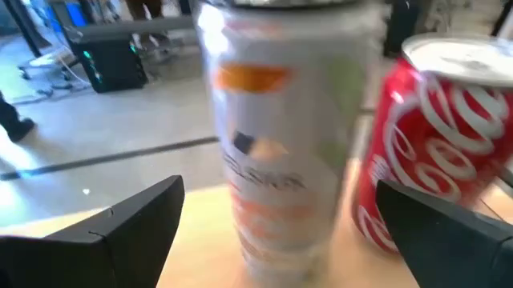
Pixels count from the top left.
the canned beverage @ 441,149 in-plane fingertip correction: Right 7 cm, up 1 cm.
